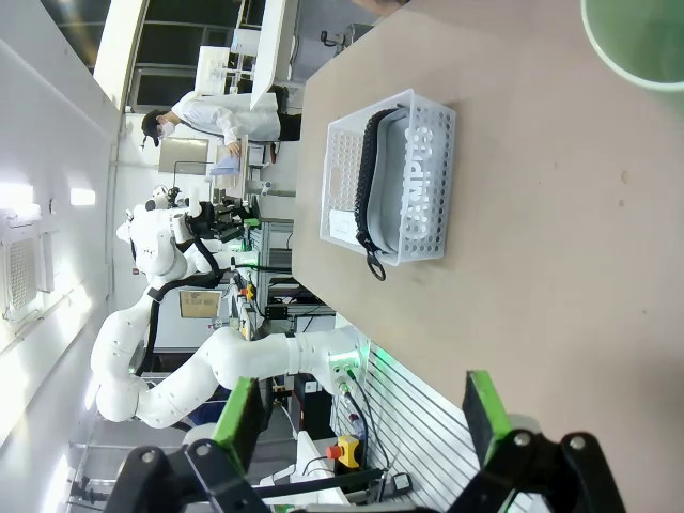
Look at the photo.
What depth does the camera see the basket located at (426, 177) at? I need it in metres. 0.45
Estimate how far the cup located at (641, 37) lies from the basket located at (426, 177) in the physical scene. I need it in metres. 0.31
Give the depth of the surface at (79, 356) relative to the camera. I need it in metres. 3.56
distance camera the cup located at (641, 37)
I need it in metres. 0.14
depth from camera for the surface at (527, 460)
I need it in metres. 0.08
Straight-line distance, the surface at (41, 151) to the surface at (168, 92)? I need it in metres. 3.39
